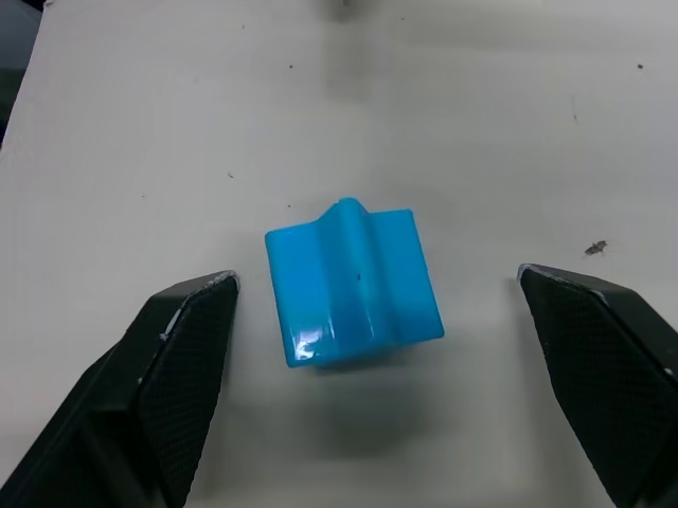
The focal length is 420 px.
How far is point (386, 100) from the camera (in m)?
0.125
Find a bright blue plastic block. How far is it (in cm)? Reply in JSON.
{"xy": [350, 274], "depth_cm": 7.9}
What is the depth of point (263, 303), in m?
0.100
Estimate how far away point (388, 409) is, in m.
0.093
